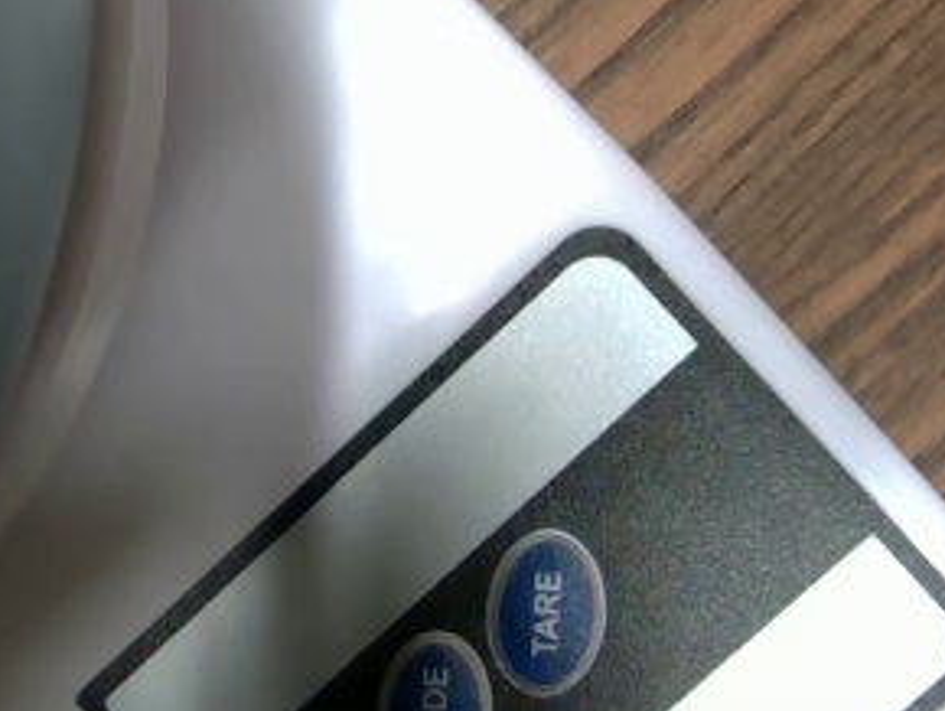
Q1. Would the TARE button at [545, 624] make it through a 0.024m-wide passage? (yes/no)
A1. Yes.

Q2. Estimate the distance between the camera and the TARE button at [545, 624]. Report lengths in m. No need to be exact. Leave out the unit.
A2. 0.10

